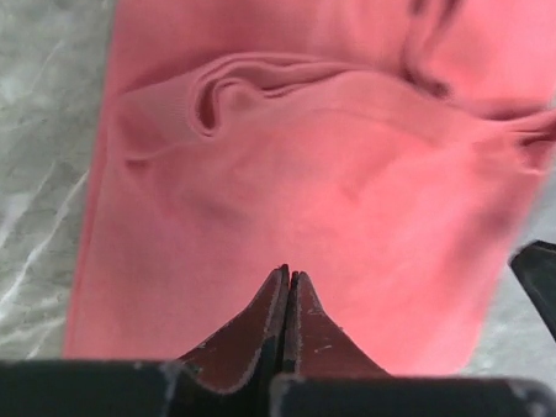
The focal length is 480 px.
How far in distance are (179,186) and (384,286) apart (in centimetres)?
12.9

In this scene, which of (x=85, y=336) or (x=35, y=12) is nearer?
(x=35, y=12)

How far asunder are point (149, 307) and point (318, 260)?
0.079 meters

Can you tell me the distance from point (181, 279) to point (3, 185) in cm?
7.1

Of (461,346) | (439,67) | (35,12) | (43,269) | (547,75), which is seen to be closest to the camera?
(35,12)

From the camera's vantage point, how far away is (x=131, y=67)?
0.522 feet

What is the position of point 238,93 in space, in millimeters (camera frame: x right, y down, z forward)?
(-13, -40, 169)

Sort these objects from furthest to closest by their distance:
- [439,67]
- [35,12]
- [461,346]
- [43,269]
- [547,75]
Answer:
1. [461,346]
2. [547,75]
3. [439,67]
4. [43,269]
5. [35,12]

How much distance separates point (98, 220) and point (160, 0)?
7.7 cm

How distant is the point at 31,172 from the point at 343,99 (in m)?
0.115

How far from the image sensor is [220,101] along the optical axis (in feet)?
0.548

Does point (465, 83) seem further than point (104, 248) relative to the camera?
Yes

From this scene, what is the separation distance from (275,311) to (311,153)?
0.105m

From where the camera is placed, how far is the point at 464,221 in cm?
26.5

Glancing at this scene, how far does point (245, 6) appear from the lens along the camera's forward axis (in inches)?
6.53

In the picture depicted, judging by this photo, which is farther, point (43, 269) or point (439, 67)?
point (439, 67)

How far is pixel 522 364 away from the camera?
0.458m

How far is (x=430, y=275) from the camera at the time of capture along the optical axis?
269 mm

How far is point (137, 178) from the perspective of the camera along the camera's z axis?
171mm

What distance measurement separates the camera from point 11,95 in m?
0.150

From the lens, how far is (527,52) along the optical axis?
24.2 cm

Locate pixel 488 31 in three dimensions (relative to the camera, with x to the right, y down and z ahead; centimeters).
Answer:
(9.5, -8.0, 21.4)

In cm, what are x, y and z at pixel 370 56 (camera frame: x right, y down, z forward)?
(3.7, -6.1, 19.3)
